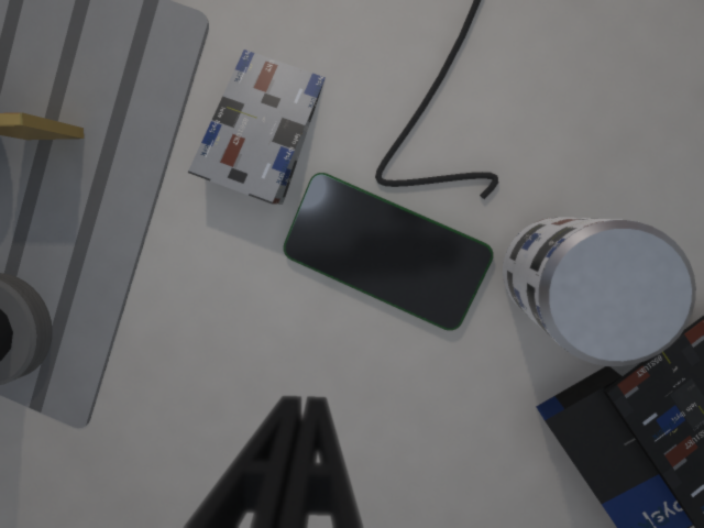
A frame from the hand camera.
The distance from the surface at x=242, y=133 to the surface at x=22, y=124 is 14.0 cm.
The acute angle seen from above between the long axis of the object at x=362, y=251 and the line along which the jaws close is 22 degrees.
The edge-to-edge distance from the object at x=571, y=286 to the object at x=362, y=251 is 0.8 cm.
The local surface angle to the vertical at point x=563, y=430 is 90 degrees.
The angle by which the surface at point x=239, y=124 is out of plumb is 73 degrees.
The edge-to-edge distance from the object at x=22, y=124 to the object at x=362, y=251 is 17.8 cm.
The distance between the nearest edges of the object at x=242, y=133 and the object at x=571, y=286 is 16.5 cm.
